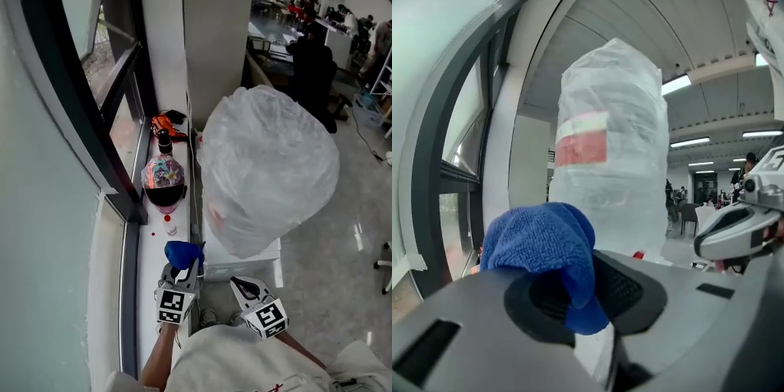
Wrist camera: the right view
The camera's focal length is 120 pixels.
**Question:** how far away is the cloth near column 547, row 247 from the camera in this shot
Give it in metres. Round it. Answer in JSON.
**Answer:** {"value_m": 0.06}

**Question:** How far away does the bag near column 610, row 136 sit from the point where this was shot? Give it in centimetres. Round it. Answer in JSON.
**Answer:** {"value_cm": 17}

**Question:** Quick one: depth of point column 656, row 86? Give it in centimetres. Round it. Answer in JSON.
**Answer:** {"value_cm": 19}

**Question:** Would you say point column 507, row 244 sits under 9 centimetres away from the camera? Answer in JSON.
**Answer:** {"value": true}

